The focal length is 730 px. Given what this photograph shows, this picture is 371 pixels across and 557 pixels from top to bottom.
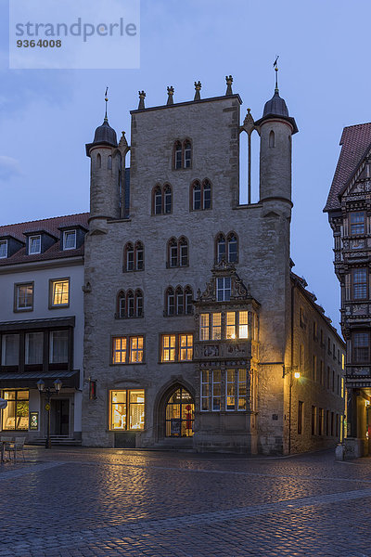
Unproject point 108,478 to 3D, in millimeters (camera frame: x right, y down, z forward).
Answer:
(-2240, 5851, 21250)

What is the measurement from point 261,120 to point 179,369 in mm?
15578

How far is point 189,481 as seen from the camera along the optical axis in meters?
20.9

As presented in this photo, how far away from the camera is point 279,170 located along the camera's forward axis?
4272 centimetres

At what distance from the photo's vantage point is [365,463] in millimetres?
30688

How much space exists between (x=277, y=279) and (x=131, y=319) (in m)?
9.48

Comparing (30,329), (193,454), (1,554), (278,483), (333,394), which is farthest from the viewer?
(333,394)

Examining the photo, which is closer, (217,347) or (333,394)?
(217,347)

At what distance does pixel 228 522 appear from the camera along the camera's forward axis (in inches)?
522

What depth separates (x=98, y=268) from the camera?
45.8 meters

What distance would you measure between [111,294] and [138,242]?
11.9ft

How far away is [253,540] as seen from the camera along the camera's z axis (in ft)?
37.5

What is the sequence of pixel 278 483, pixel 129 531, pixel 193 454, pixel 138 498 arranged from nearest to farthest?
pixel 129 531
pixel 138 498
pixel 278 483
pixel 193 454

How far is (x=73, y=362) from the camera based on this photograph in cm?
4588

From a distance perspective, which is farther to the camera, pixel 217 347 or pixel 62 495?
pixel 217 347

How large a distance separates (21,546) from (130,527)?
2.26 metres

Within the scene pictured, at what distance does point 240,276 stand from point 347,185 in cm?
782

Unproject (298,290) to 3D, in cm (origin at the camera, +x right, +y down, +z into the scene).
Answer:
(699, 72, 4500)

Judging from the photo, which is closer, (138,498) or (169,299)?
(138,498)

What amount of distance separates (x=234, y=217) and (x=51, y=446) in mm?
17337

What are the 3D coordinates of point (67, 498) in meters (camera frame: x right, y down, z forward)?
(-2.69, 5.00, 16.48)

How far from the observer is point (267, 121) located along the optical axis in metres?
43.1

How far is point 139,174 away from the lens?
4600cm
